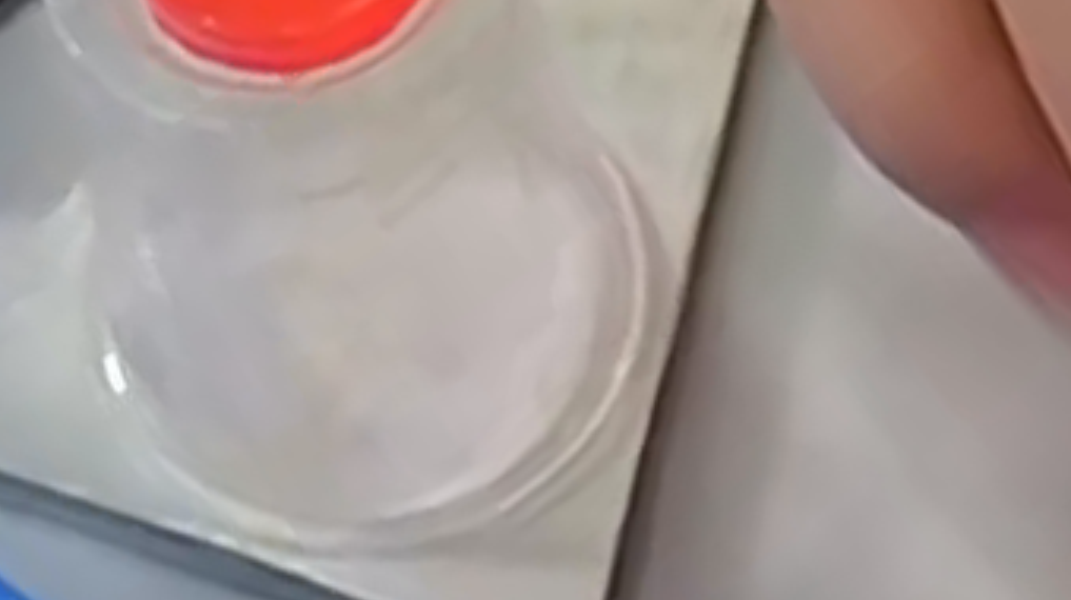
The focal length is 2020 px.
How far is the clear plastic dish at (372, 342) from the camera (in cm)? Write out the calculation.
Edge pixels: (90, 288), (654, 288)
Real size ≈ 6.1 cm
Size in pixels = 654 − 90 = 564 px
Depth = focal length × real size ÷ size in pixels = 2020 × 6.1 ÷ 564 = 21.8 cm
